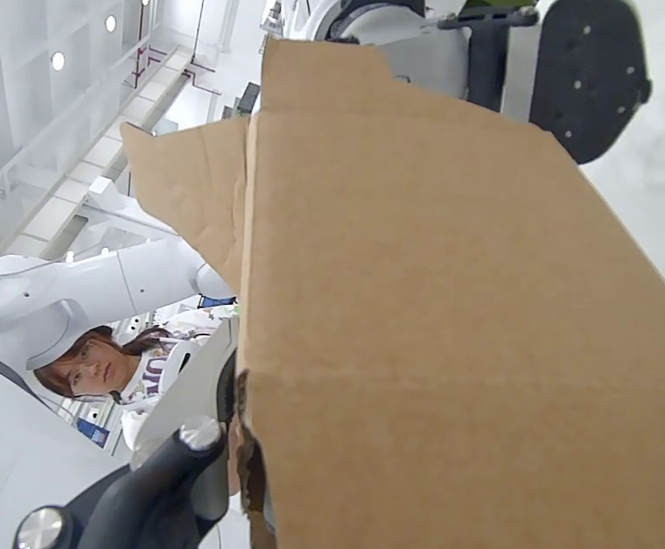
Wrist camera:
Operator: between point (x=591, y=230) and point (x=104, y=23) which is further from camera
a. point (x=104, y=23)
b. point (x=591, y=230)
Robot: a.
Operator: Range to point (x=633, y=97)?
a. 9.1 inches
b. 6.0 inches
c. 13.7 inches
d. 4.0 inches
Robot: b.
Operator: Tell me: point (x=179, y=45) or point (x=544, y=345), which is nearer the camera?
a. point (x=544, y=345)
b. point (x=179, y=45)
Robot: a.
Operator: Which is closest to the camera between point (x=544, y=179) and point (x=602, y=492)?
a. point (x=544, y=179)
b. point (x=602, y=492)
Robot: b.
